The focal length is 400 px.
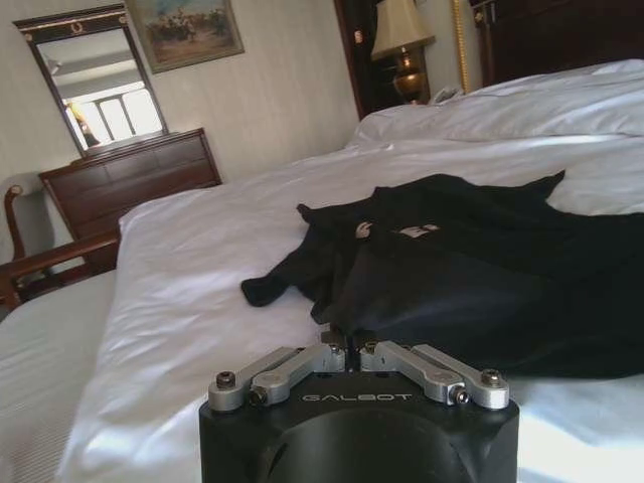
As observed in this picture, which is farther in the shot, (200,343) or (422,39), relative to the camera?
(422,39)

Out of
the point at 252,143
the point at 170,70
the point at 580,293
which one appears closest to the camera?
the point at 580,293

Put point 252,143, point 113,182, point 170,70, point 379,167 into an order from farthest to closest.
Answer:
point 252,143 → point 170,70 → point 113,182 → point 379,167

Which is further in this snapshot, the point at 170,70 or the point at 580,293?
the point at 170,70

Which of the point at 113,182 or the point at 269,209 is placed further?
the point at 113,182

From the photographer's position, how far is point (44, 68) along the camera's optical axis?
2908 millimetres

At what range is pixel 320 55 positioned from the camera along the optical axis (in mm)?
3724

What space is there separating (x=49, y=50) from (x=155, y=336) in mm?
3348

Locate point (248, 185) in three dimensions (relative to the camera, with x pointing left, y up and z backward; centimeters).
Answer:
(27.9, 22.7, -145.4)

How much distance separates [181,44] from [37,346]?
9.756ft

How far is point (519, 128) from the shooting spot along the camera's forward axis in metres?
1.071

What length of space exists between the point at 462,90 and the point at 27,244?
3.020 m

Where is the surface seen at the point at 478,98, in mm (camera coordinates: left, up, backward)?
(-509, 494, -1302)

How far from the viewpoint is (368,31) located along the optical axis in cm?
361.6

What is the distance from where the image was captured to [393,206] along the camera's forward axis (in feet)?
2.576

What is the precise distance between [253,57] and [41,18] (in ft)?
5.092

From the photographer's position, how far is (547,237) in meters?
0.496

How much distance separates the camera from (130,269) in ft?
2.933

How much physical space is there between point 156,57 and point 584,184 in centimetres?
343.4

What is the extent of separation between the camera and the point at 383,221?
72.0 centimetres

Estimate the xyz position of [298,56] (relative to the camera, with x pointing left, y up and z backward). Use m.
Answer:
(0.239, 1.764, -3.649)

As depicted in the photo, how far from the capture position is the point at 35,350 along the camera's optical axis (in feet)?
3.306

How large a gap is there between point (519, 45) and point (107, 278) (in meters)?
2.282
